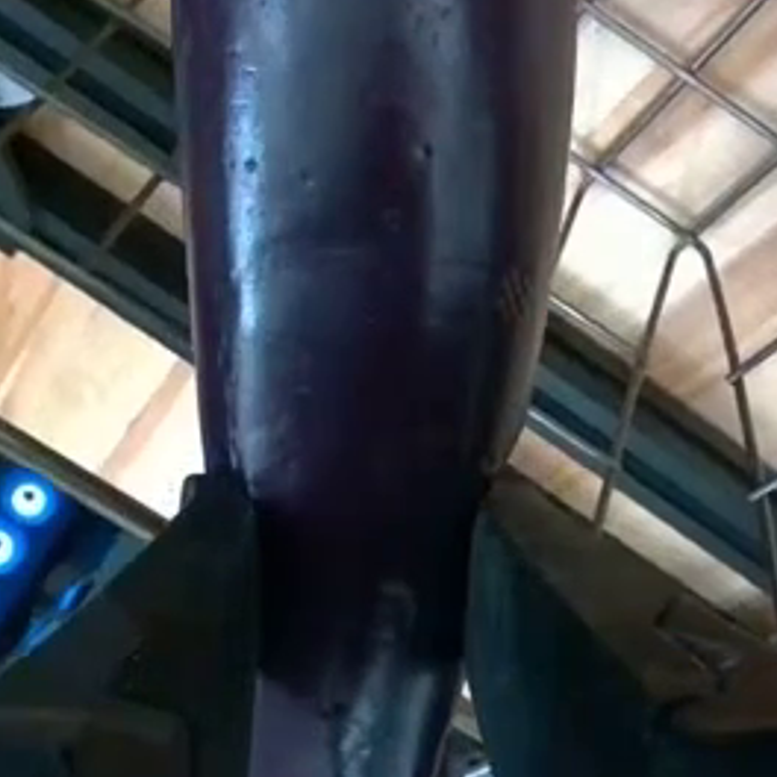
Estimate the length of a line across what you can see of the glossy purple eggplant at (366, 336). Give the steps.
Physical size ≈ 3.5 cm
Opposite edges: (195, 336), (537, 336)
Apparent size = 537 - 195 = 342 px
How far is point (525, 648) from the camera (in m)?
0.080
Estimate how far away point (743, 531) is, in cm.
24.7
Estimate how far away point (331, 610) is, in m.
0.098
